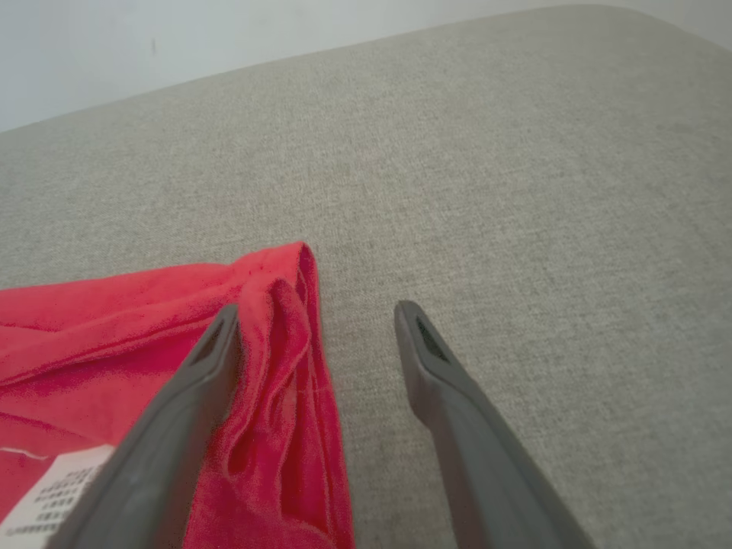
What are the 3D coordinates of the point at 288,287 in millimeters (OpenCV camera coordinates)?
(-25, 4, 117)

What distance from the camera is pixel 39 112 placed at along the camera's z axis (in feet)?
1.51

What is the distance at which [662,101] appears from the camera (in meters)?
0.20

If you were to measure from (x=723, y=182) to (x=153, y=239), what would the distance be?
9.62 inches

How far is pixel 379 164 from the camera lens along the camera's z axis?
18.3cm

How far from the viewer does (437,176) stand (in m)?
0.17

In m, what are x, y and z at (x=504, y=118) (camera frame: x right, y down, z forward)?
(0.070, -0.080, 0.201)

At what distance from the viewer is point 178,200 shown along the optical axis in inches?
7.10

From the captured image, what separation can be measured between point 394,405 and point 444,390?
35mm

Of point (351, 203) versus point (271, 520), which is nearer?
point (271, 520)

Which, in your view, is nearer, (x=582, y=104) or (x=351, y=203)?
(x=351, y=203)

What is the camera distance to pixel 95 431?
0.332 ft

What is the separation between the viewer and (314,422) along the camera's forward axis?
0.10 meters

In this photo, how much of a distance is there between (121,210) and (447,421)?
188 mm

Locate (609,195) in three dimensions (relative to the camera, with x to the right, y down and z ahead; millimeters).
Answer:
(98, -31, 158)

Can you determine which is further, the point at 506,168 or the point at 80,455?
the point at 506,168

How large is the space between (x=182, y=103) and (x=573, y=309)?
28.4cm

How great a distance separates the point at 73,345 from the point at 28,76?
0.53m

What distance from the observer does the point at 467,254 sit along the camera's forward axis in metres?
0.14

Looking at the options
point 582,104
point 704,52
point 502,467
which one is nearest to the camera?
point 502,467

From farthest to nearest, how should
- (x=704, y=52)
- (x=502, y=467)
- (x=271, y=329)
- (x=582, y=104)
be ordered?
(x=704, y=52) → (x=582, y=104) → (x=271, y=329) → (x=502, y=467)

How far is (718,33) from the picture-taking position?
52.4cm

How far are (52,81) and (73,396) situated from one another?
1.741 ft
